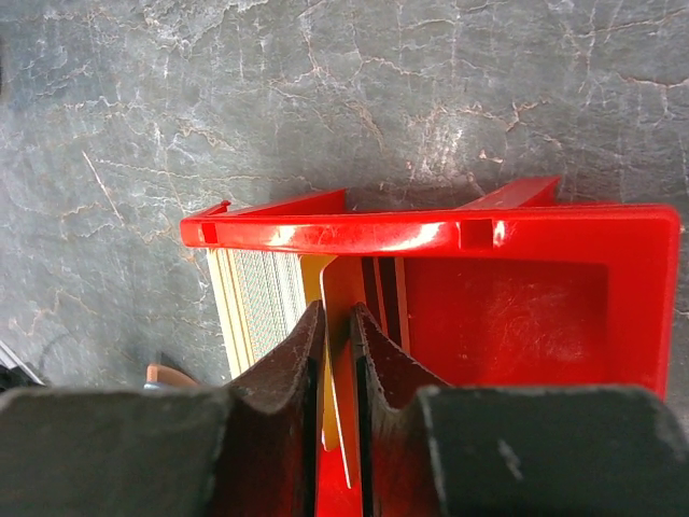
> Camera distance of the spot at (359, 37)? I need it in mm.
I'd estimate 177 millimetres.
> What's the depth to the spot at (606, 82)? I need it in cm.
13.5 centimetres.
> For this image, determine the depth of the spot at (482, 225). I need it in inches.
About 3.4 inches.
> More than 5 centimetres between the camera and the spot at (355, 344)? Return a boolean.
true
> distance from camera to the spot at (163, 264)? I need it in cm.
Close to 30.4 centimetres.
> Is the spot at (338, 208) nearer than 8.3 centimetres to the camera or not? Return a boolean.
false
